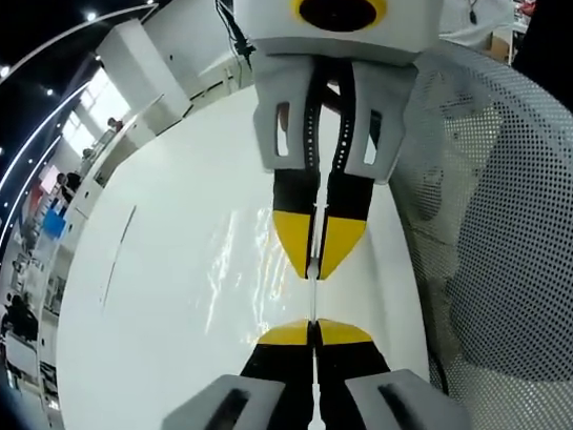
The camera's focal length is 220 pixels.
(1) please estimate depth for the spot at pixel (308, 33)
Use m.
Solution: Close to 0.064 meters.
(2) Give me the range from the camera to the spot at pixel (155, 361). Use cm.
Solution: 23.3 centimeters or so.
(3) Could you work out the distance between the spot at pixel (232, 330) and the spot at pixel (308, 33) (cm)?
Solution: I get 26.3 centimeters.
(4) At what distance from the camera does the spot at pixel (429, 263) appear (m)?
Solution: It's about 0.182 meters away.
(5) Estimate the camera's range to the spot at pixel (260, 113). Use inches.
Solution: The depth is 4.1 inches.
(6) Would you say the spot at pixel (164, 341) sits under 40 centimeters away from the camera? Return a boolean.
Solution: true
